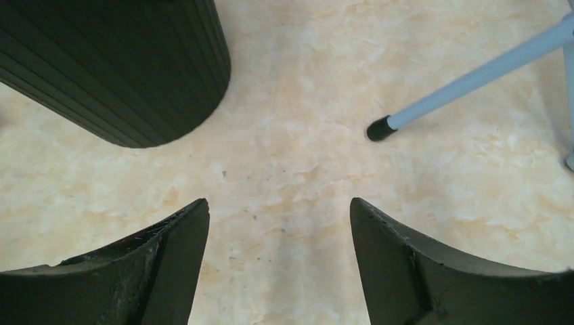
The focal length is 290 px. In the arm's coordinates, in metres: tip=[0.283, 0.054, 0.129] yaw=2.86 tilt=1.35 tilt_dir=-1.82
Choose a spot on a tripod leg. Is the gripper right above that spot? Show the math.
Tripod leg: at (380, 128)
Going straight down, the gripper lands at: (299, 250)
Gap right in the image ≈ 0.079 m
Gap up in the image ≈ 0.103 m
Image right, in the arm's axes = (cos(yaw), sin(yaw)) = (cos(2.86), sin(2.86)) = (-0.961, 0.278)
Image up, in the arm's axes = (-sin(yaw), cos(yaw)) = (-0.278, -0.961)
Move = gap right × image right + gap up × image up = 0.079 × (-0.961, 0.278) + 0.103 × (-0.278, -0.961) = (-0.105, -0.077) m
New position = tip + move = (0.283, 0.054) + (-0.105, -0.077) = (0.178, -0.023) m
Distance to move = √((-0.105)² + (-0.077)²) = 0.130 m
Lined up (within 0.02 m)? 0.130 ≥ 0.02, so no
